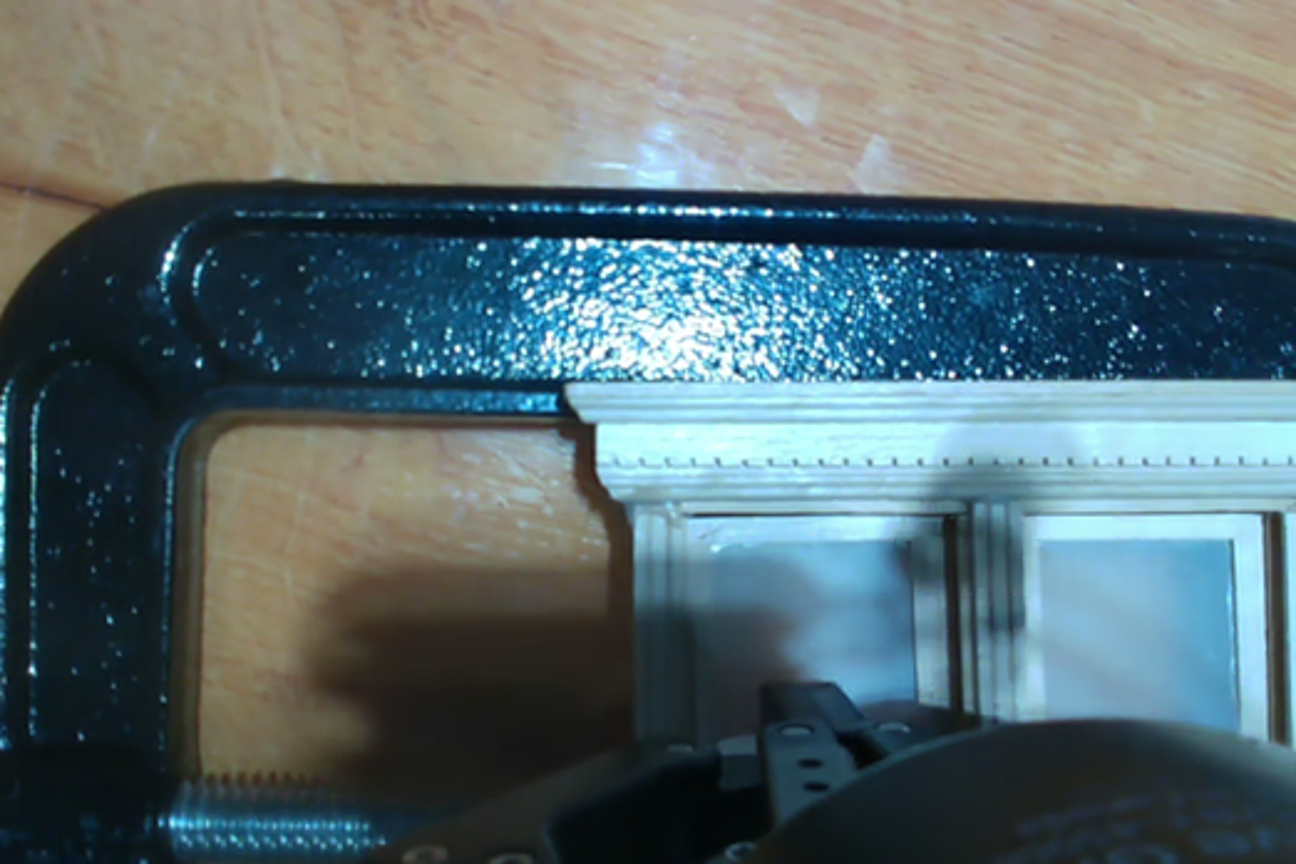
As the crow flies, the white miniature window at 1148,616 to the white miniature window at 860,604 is 58 mm.
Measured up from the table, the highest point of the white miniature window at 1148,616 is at 19 mm.
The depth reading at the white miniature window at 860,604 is 220 mm.
